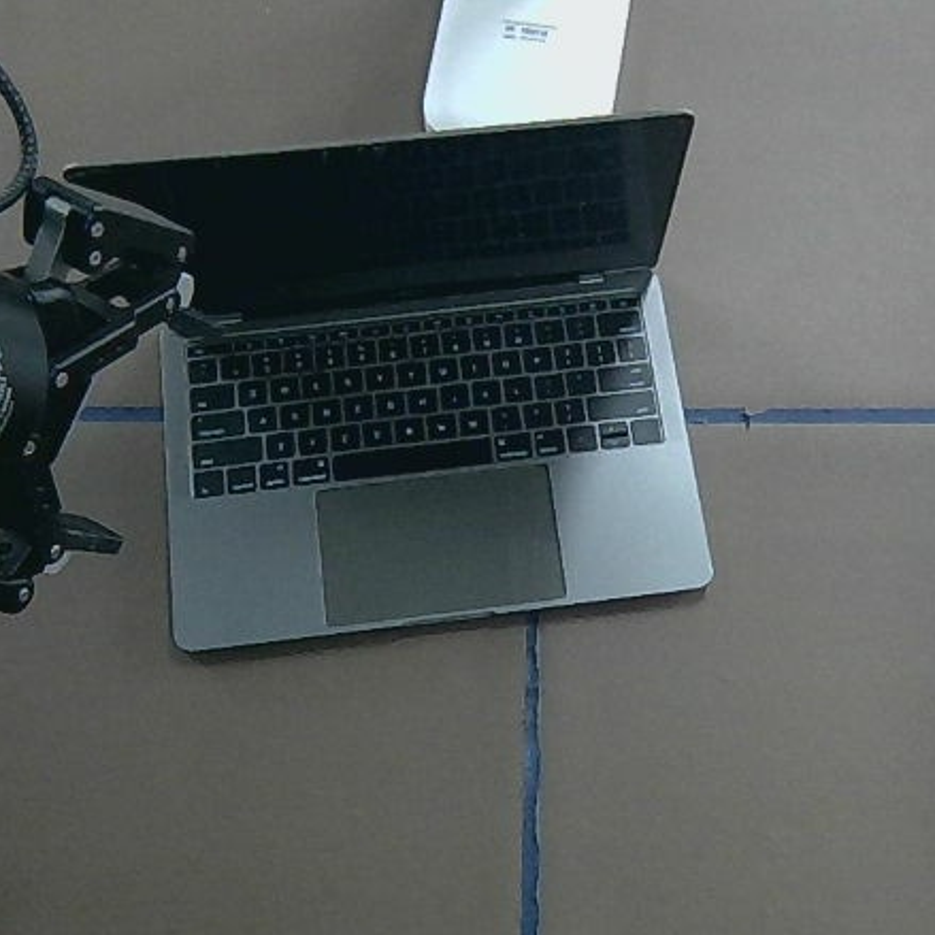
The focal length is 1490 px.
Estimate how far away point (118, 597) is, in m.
0.856
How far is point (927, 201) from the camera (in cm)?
95.3
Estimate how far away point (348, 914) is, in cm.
79.3
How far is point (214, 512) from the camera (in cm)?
86.3
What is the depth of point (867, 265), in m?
0.938
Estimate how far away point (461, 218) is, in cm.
91.3
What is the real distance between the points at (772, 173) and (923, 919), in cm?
48.2
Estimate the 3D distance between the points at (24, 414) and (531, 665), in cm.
42.7
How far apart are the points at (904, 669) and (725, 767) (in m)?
0.119
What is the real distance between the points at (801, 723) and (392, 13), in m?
0.553
